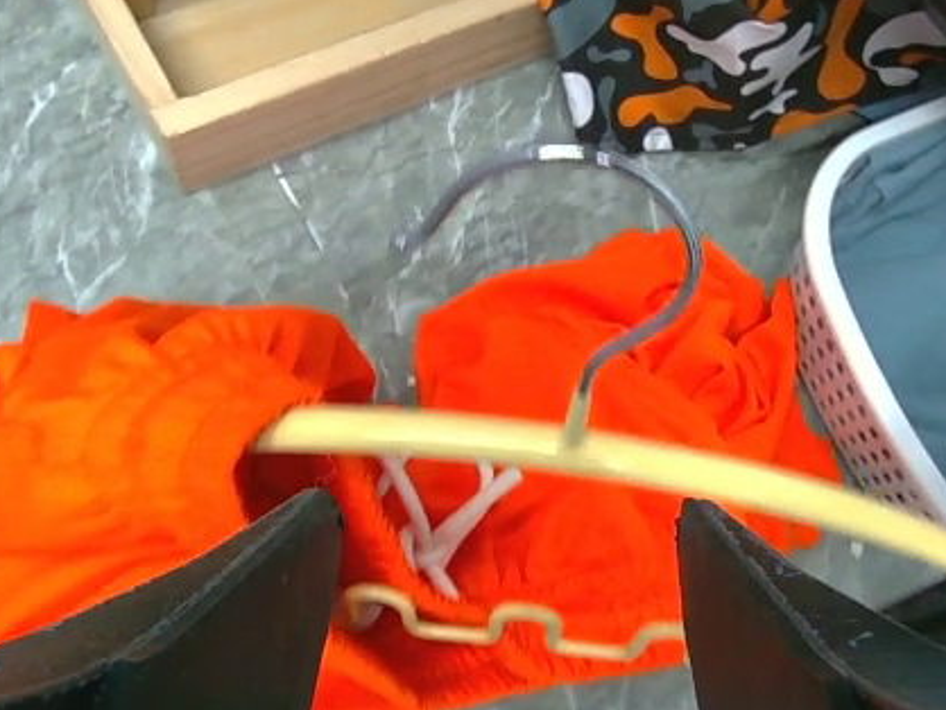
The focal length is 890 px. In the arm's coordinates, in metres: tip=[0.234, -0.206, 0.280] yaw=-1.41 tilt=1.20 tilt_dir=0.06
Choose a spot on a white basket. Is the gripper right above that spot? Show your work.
White basket: pixel (888, 460)
Spot straight below the gripper: (420, 595)
Error right in the image ≈ 0.222 m
Error up in the image ≈ 0.076 m
Image right, in the arm's axes = (cos(yaw), sin(yaw)) = (cos(-1.41), sin(-1.41)) = (0.160, -0.987)
Image up, in the arm's axes = (-sin(yaw), cos(yaw)) = (0.987, 0.160)
Move = error right × image right + error up × image up = 0.222 × (0.160, -0.987) + 0.076 × (0.987, 0.160) = (0.111, -0.207) m
Target = tip + move = (0.234, -0.206) + (0.111, -0.207) = (0.345, -0.413) m
Distance to move = √(0.111² + (-0.207)²) = 0.235 m
Lined up (within 0.02 m)? 0.235 ≥ 0.02, so no
